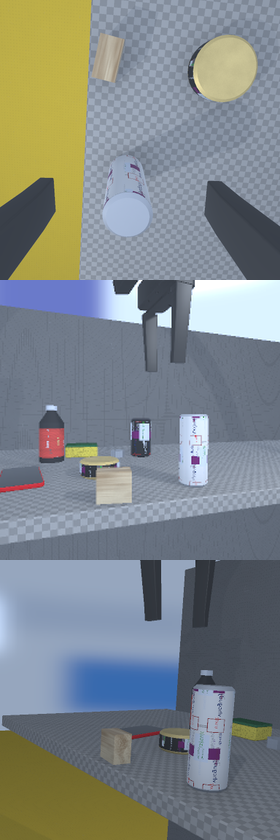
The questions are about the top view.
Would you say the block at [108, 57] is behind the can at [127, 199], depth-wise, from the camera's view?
Yes.
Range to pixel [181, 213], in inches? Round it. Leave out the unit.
15
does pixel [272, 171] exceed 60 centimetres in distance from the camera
No.
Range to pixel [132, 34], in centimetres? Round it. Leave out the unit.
32
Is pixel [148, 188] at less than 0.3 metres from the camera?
No.
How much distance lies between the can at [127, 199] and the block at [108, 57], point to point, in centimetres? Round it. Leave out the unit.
17
